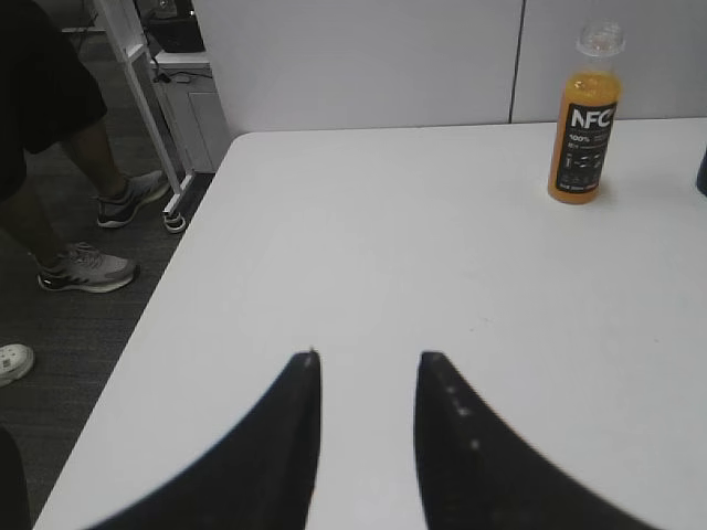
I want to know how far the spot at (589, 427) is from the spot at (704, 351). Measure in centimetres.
Approximately 12.1 cm.
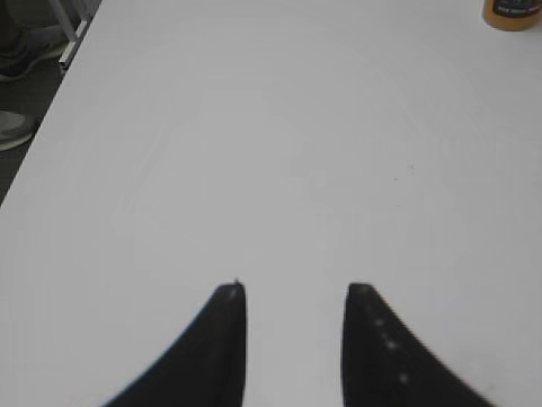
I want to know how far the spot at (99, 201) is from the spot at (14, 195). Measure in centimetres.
Approximately 7.2 cm.
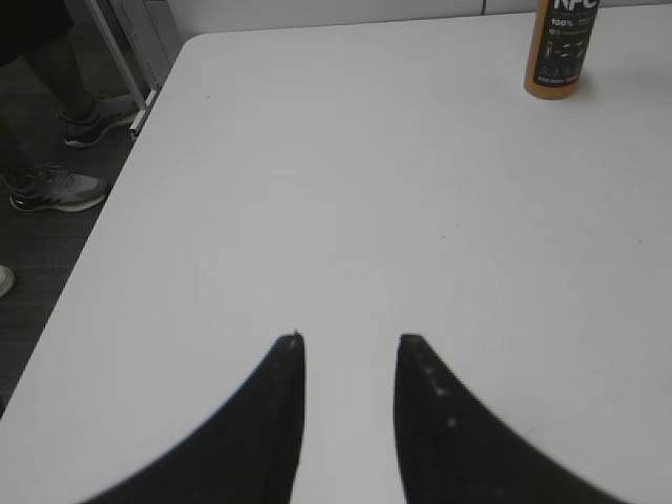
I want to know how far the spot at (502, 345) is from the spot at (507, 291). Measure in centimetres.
Approximately 4.5 cm.
